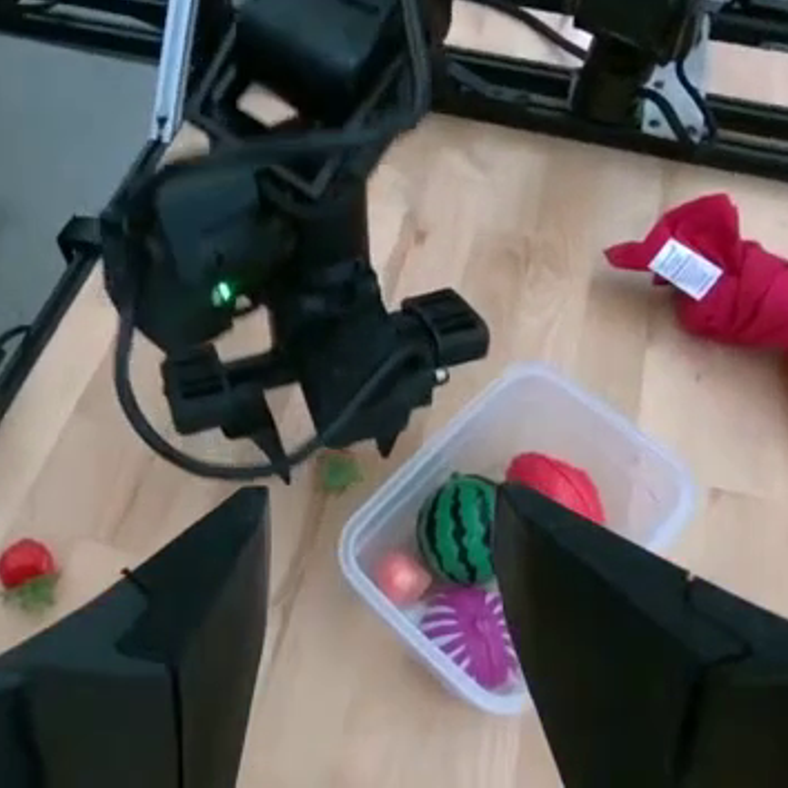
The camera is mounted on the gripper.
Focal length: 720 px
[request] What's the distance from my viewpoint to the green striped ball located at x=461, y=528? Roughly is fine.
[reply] Around 39 cm
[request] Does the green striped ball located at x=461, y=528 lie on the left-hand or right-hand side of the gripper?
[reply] Right
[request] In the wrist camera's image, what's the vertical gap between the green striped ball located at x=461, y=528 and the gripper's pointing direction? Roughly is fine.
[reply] 15 cm down
